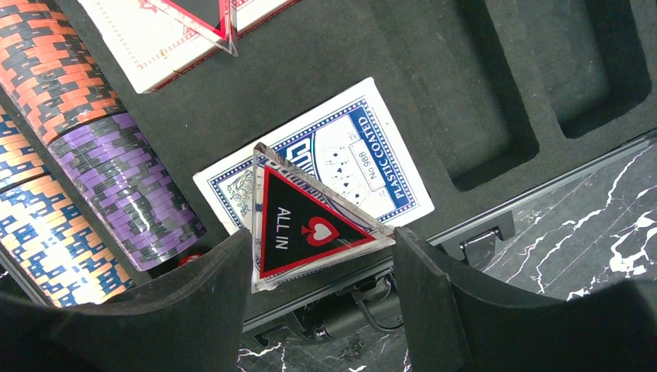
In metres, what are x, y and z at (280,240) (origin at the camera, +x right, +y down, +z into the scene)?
(-0.020, 0.022, 0.143)

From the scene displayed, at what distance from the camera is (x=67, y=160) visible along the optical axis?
0.140m

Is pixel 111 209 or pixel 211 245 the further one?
pixel 211 245

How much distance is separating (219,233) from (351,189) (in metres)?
0.069

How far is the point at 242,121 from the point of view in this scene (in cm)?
14.8

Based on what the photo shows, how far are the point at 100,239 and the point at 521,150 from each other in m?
0.211

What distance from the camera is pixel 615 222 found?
0.211 m

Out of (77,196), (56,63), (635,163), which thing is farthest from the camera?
(635,163)

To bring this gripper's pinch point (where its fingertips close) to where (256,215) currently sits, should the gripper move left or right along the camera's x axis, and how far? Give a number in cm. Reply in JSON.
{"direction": "left", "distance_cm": 2.2}

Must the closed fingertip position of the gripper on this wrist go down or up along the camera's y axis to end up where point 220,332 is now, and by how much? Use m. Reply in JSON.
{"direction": "down", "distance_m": 0.025}

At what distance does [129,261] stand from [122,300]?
119 mm

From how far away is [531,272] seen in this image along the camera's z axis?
8.75 inches

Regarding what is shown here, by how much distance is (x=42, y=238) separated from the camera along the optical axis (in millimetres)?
154

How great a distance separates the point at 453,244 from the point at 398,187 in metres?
0.045

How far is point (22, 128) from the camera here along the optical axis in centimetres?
15.5

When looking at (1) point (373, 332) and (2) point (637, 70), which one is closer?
(2) point (637, 70)

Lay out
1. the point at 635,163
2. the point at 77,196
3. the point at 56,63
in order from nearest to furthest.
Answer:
the point at 56,63, the point at 77,196, the point at 635,163

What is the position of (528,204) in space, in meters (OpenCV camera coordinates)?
(0.125, 0.009, 0.210)

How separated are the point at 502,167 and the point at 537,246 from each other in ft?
0.310

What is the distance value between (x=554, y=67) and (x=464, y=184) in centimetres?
7.2

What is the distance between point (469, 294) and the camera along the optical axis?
71 millimetres

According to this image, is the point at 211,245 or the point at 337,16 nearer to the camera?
the point at 337,16

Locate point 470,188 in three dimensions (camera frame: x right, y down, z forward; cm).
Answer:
(6.5, 0.0, 15.5)

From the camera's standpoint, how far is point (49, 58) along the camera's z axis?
0.133 metres

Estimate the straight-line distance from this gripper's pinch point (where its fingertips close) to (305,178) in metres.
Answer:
0.026

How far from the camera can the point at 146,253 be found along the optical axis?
0.150 m

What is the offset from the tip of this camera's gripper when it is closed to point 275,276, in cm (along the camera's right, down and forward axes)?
(-1.6, 2.1, 0.1)
